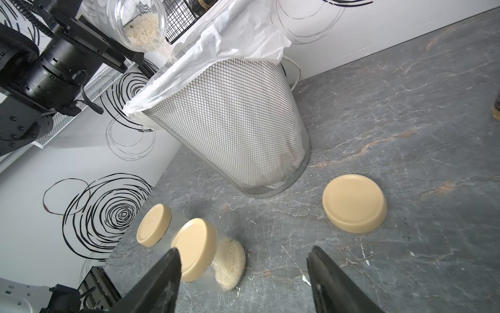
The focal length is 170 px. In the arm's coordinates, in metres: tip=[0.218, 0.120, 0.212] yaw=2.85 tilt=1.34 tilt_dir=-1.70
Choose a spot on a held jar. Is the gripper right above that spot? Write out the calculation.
Held jar: at (121, 14)
Where the gripper would land: below the image
Error right in the image ≈ -0.098 m
Error up in the image ≈ 0.257 m
Image right, in the arm's axes = (cos(yaw), sin(yaw)) = (cos(2.85), sin(2.85)) = (-0.958, 0.287)
Image up, in the arm's axes = (-sin(yaw), cos(yaw)) = (-0.287, -0.958)
Move = error right × image right + error up × image up = -0.098 × (-0.958, 0.287) + 0.257 × (-0.287, -0.958) = (0.020, -0.274) m
Goal = tip + move = (0.218, 0.120) + (0.020, -0.274) = (0.238, -0.154) m
Length of the move = √(0.020² + (-0.274)²) = 0.275 m
Lined up (within 0.02 m)? 0.275 ≥ 0.02, so no
